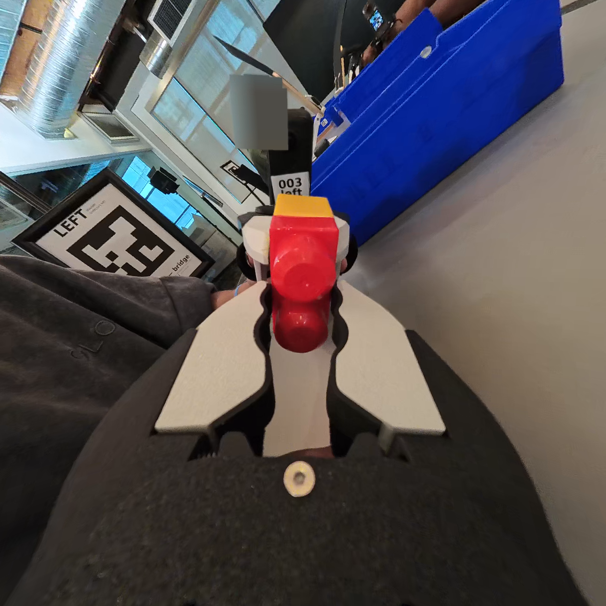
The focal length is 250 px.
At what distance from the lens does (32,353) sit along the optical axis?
0.267 m

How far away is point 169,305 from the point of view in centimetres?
40.9

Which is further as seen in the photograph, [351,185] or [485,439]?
[351,185]

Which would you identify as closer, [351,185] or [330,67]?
[351,185]

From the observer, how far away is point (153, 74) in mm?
3675

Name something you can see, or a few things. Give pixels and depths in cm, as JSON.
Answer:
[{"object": "yellow block", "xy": [301, 206], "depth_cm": 13.7}, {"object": "white table", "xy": [491, 295], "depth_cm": 17.4}, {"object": "framed marker sign", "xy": [111, 242], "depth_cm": 59.0}, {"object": "large blue bin", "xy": [442, 131], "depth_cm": 28.0}, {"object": "red block", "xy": [303, 262], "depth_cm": 10.5}]

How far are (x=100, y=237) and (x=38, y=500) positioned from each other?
21.16 inches

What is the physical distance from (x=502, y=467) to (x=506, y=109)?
372mm

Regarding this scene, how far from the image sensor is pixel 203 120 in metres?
4.223

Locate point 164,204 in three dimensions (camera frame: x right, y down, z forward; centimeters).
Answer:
(-249.7, -178.9, 459.8)

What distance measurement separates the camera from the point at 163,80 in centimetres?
376.9

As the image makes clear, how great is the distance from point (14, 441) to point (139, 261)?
18.88 inches

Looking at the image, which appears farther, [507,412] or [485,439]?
[507,412]

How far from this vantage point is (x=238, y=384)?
0.237 feet

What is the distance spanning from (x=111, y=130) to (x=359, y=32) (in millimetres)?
3559

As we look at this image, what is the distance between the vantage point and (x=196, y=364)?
7.9 centimetres

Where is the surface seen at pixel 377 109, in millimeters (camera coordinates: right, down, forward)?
(126, -327, 431)

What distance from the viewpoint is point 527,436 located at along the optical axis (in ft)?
0.385
